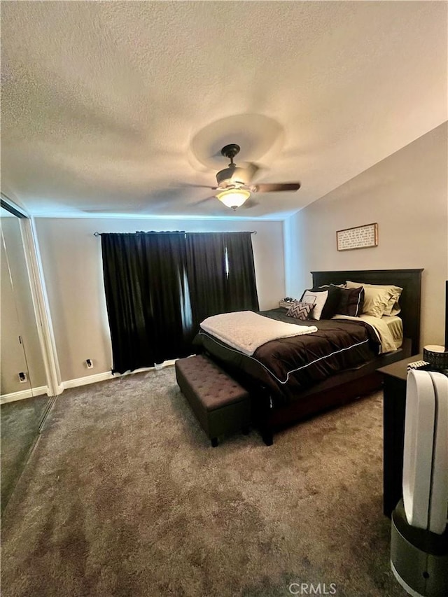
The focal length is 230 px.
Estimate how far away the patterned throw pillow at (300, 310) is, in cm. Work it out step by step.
Opposite edges: (289, 307), (311, 313)
True size ≈ 30.6 cm
Size in pixels = sqrt((311 - 289)^2 + (313 - 307)^2) = 23 px
Distance from the camera = focal length * true size / size in pixels = 230 * 30.6 / 23 = 306.0 cm
